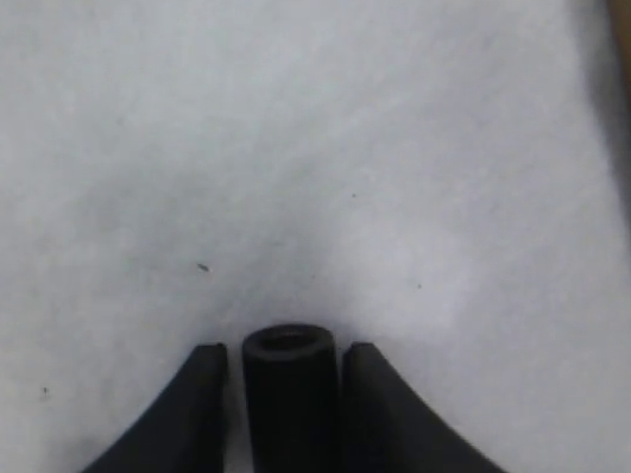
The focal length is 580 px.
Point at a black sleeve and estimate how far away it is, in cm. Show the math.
Location: (292, 424)
Edges: (248, 426), (339, 419)
Size in the image = sqrt((339 - 248)**2 + (426 - 419)**2) = 91 px
Physical size ~ 1.7 cm
Distance = focal length * physical size / size in the image = 580 * 1.7 / 91 = 10.8 cm
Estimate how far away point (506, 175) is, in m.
0.115
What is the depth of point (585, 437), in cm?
12.6
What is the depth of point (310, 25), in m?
0.109
